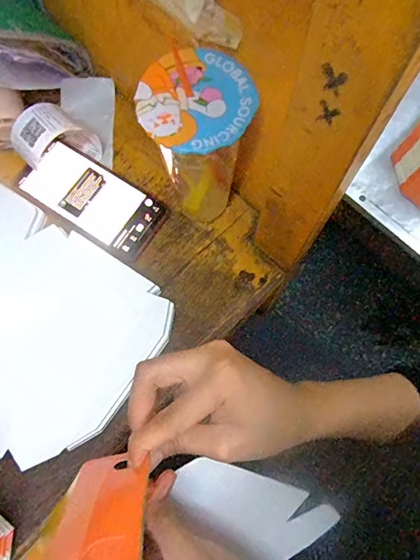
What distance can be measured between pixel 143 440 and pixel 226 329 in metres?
0.214

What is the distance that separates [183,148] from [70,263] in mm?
214

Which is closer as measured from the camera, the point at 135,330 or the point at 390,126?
the point at 135,330

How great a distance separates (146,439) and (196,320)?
0.687ft

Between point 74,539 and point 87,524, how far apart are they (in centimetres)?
1.0

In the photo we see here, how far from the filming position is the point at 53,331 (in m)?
0.458

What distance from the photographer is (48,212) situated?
0.485m

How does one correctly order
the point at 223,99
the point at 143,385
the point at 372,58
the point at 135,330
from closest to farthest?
the point at 372,58 → the point at 143,385 → the point at 223,99 → the point at 135,330

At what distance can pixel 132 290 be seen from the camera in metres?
0.459

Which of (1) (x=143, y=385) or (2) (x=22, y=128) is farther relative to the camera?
(2) (x=22, y=128)

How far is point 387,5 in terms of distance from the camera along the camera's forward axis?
18.4 cm

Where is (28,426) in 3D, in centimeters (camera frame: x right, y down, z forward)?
(-17.3, 14.0, 42.0)

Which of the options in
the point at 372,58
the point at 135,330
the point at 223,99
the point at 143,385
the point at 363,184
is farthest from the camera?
the point at 363,184

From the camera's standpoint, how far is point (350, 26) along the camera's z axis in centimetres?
20.3

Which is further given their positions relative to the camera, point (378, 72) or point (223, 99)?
point (223, 99)

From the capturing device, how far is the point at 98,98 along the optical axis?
52.1 centimetres

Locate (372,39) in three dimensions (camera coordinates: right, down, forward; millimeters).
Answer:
(74, -110, 201)

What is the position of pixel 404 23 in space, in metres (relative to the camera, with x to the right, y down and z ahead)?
(0.082, -0.108, 0.185)

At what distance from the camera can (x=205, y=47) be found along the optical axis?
13.32 inches

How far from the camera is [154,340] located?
44.6 cm

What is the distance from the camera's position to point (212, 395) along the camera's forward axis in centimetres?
26.3

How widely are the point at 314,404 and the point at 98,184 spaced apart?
335 mm

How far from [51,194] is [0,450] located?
0.874 feet
